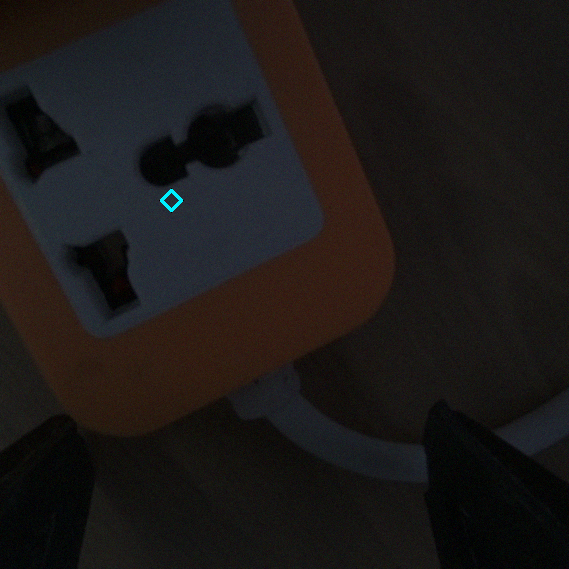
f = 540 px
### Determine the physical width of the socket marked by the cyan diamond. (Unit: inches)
1.3

